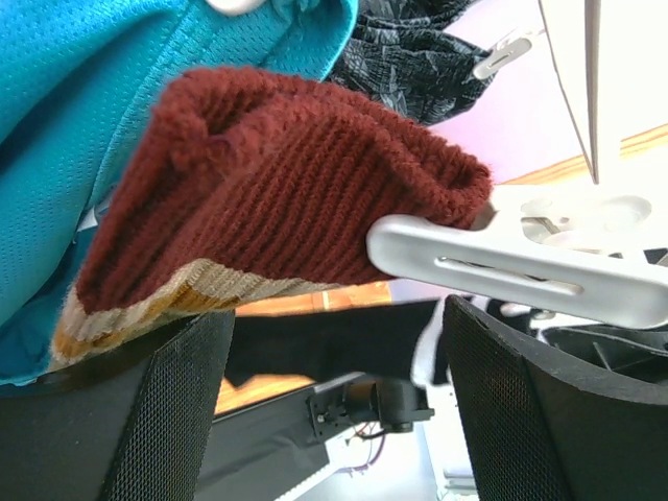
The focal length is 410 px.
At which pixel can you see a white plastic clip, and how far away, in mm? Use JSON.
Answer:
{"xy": [501, 266], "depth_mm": 87}

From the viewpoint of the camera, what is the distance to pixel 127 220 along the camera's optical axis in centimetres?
6.8

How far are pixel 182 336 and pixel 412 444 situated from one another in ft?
2.707

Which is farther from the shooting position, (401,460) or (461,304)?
(401,460)

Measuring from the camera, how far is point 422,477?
81.4 cm

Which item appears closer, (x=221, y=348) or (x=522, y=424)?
(x=522, y=424)

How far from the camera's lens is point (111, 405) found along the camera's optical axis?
0.223 ft

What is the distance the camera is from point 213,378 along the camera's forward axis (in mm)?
122

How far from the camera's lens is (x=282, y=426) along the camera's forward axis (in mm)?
562

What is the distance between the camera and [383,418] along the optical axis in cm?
59.0

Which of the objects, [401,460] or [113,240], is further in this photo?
[401,460]

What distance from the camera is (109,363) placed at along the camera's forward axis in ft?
0.269

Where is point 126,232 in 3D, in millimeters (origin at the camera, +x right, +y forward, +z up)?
(-37, 69, 4)

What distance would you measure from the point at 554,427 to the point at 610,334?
0.227 metres

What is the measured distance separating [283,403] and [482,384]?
0.514 m

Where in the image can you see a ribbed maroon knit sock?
(303,177)

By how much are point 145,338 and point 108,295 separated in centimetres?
2.6

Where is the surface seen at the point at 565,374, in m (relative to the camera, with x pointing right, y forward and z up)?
(0.046, 0.082, -0.025)

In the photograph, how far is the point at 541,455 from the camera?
0.249 feet
